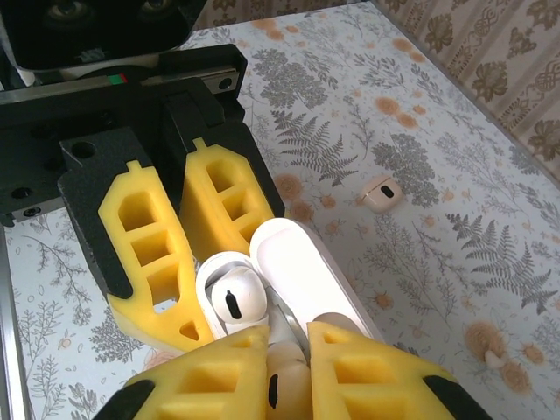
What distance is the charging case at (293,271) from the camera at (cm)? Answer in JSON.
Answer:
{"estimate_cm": 10.1}
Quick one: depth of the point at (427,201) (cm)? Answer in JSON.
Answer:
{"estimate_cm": 46.5}
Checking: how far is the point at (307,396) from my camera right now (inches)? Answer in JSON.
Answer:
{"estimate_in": 3.1}
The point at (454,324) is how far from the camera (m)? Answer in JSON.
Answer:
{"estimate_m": 0.383}
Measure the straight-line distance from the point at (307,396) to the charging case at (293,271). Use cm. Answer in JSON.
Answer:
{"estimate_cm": 3.4}
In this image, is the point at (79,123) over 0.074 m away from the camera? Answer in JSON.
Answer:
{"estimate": true}
